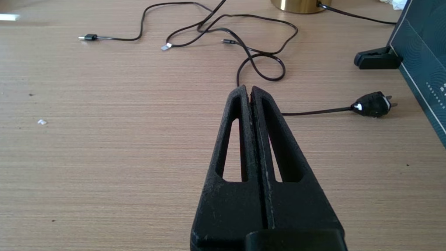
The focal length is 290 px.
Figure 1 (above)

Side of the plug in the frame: right.
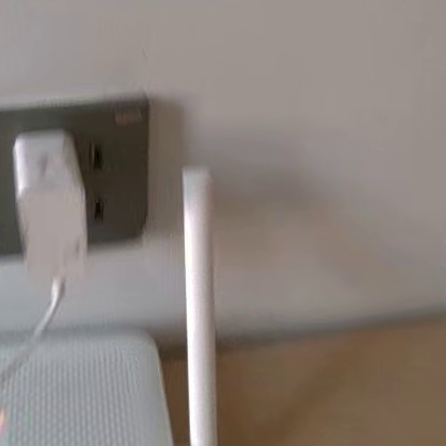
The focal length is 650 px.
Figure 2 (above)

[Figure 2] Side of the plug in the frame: left.
